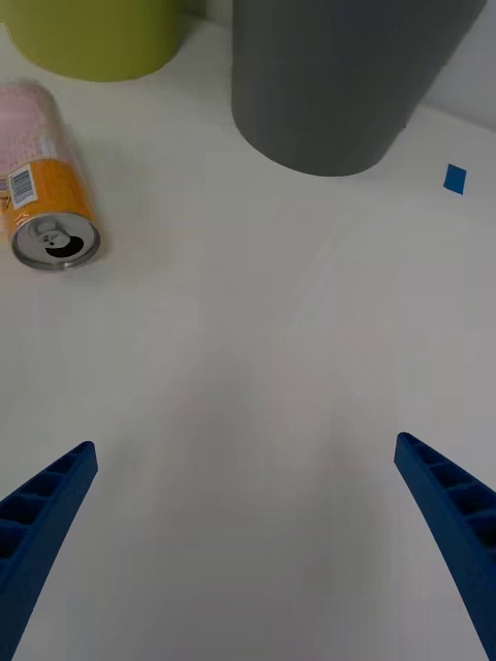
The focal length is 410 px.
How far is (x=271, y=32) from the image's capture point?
270 millimetres

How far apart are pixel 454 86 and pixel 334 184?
0.660 ft

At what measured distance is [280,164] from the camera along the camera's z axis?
0.351 m

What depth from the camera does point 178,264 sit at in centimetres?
28.5

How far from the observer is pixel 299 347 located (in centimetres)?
27.1

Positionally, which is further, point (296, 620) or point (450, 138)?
point (450, 138)

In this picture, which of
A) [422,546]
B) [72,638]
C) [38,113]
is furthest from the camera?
[38,113]

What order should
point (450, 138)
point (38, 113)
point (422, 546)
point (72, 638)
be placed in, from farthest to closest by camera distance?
point (450, 138), point (38, 113), point (422, 546), point (72, 638)

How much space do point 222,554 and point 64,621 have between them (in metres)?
0.077

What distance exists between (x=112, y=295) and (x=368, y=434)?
186 mm

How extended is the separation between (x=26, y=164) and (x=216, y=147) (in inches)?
6.43

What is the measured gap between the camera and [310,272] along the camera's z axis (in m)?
0.302

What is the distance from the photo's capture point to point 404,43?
25.4 centimetres

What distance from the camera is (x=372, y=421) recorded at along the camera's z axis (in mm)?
255

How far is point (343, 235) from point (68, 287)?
8.23 inches

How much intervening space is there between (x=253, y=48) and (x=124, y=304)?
20.8cm

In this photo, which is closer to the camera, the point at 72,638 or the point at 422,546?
the point at 72,638

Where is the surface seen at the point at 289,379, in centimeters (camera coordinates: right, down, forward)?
(2.8, 3.1, 25.9)

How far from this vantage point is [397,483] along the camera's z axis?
23.9 cm

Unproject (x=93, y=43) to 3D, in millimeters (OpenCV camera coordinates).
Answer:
(-127, -239, 334)

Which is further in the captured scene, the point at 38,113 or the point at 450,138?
the point at 450,138

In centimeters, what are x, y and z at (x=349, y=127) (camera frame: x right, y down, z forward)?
(8.0, -15.7, 31.1)

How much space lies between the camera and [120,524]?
20.6cm
